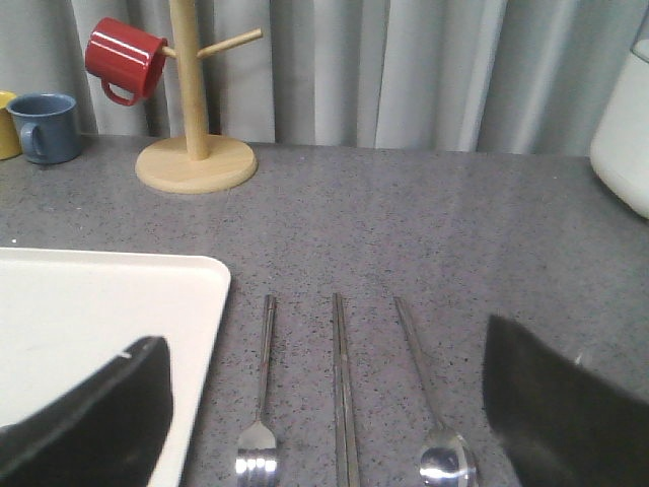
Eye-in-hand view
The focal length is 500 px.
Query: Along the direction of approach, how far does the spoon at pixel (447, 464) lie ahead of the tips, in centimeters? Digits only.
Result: 15.1
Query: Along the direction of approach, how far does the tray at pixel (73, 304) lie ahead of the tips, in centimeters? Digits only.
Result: 27.4
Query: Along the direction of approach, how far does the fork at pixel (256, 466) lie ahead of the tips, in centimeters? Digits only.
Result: 14.2
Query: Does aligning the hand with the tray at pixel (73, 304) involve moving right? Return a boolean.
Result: False
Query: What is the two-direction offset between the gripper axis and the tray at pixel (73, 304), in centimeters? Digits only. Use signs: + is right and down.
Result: [-21.3, 13.4]
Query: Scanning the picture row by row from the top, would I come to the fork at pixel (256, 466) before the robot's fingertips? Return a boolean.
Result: False
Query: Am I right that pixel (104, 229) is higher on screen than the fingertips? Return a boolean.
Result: True
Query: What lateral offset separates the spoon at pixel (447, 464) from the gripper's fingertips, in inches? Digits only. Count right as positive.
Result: 3.0
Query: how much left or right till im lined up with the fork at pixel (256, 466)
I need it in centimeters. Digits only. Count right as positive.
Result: -4.4
